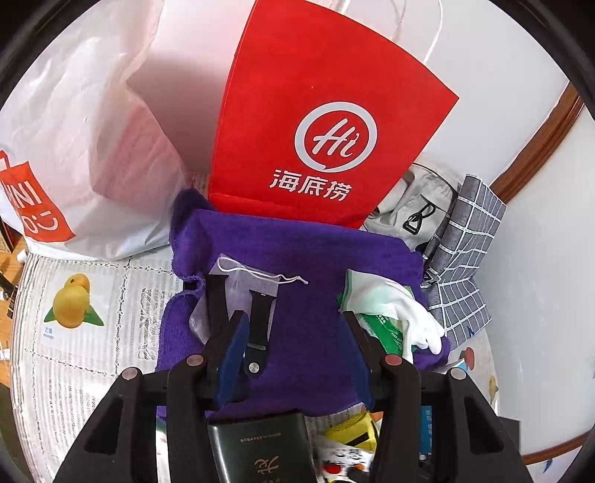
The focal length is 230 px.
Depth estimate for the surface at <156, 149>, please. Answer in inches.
6.2 inches
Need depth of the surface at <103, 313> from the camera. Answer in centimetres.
17.2 centimetres
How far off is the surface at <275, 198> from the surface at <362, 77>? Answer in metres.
0.168 metres
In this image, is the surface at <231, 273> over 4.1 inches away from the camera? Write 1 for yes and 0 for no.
1
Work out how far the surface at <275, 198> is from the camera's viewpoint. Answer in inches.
10.4 inches
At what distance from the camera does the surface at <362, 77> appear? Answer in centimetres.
14.5 centimetres
